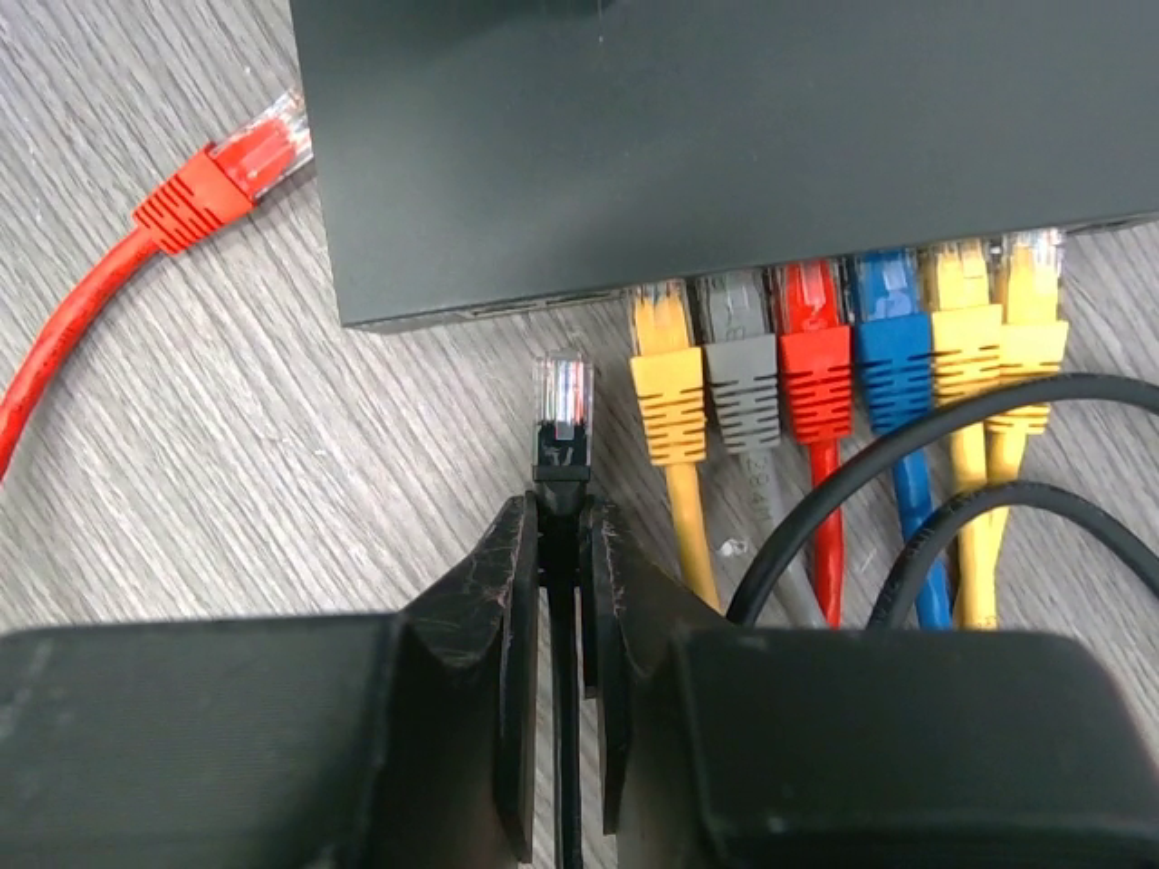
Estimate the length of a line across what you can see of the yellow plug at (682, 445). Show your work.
Physical span ≈ 1.1 cm
Edges: (648, 449), (704, 444)
Span in pixels = √((704 - 648)² + (449 - 444)²) = 56 px
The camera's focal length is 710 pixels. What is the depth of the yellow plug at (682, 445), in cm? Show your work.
Distance from the camera = focal length · physical span / span in pixels = 710 · 1.1 / 56 = 13.9 cm
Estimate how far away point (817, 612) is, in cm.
15.3
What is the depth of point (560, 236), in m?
0.12
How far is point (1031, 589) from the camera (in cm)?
15.2
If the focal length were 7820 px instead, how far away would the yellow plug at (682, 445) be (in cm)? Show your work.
Distance from the camera = focal length · physical span / span in pixels = 7820 · 1.1 / 56 = 153.6 cm
